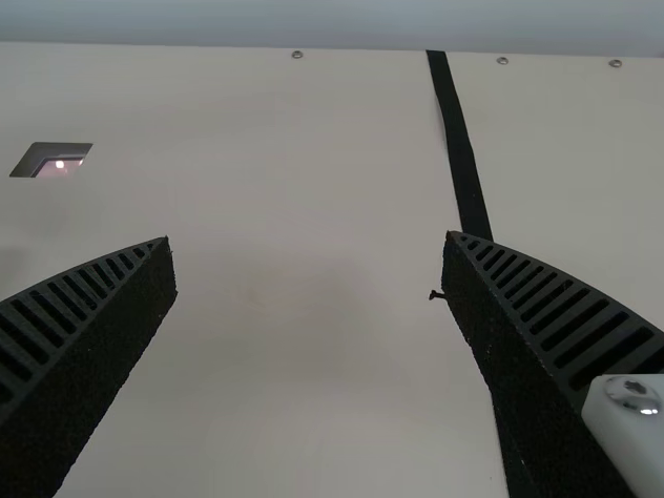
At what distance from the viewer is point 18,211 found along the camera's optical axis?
0.363 m

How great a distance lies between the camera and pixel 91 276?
0.096m

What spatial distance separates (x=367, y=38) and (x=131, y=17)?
0.319 metres

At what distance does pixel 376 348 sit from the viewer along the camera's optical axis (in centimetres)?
28.5

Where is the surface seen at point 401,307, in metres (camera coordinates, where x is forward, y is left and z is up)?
(0.304, -0.051, -0.043)

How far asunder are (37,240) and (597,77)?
24.24 inches

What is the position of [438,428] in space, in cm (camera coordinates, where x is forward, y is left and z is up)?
(25.4, -6.6, -11.1)

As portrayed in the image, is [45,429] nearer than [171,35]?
Yes

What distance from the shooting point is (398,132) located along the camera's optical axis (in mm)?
425

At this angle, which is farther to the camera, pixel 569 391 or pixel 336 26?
pixel 336 26

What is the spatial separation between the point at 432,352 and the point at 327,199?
16.2cm

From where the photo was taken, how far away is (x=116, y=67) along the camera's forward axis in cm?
50.5

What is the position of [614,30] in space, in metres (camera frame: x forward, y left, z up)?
(0.532, -0.368, 0.285)

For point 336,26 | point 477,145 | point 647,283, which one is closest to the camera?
point 647,283

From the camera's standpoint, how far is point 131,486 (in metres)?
0.236

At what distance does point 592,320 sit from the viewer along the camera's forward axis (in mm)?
76

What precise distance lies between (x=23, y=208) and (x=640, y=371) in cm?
44.6

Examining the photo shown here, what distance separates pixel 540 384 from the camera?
72 mm

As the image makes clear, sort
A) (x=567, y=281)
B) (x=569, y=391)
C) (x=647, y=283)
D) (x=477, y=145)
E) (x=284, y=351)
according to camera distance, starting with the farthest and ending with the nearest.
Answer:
(x=477, y=145)
(x=647, y=283)
(x=284, y=351)
(x=567, y=281)
(x=569, y=391)

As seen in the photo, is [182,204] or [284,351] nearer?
[284,351]

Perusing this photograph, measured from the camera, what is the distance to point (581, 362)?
0.069m

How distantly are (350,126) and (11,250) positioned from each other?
0.326m

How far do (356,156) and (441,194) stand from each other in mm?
92
